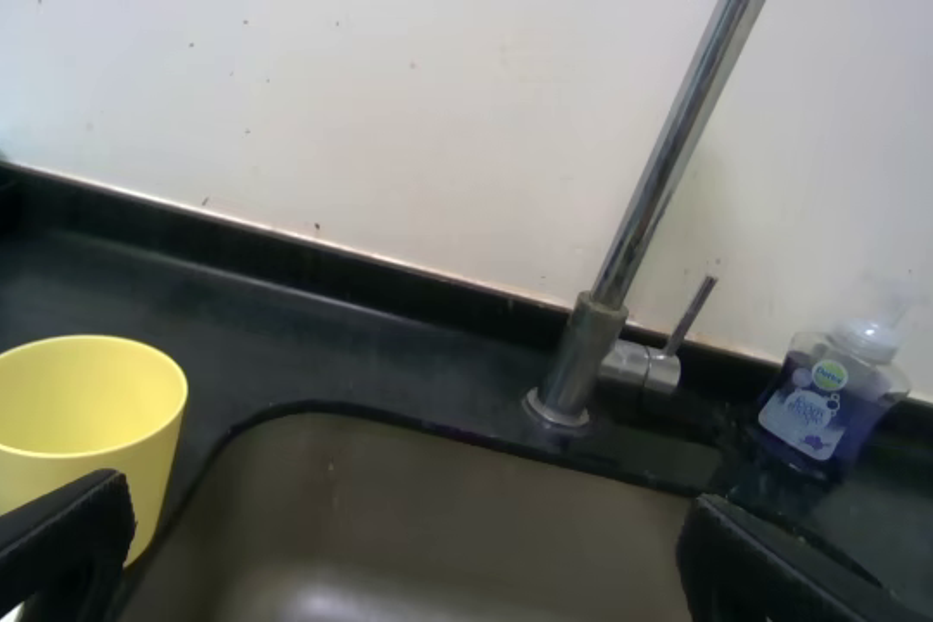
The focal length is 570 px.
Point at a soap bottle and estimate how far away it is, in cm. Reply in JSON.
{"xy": [840, 386], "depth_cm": 42.1}
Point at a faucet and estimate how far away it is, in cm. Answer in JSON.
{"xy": [598, 356], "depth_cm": 38.5}
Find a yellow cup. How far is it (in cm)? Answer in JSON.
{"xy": [71, 405], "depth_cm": 26.4}
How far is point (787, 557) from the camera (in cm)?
7.2
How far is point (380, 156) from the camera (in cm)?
45.4
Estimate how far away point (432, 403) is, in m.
0.401
